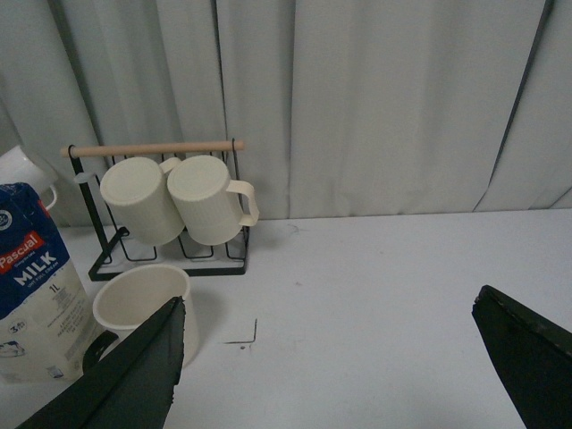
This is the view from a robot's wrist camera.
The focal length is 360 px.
<question>Along the approach direction, how far is the cup past the fingertips? (in mm)</question>
<answer>220</answer>
<question>remaining end effector advance to the milk? (in mm)</question>
<answer>158</answer>
<question>Is the cup on the left or right of the gripper as seen in the photo?</question>
<answer>left</answer>
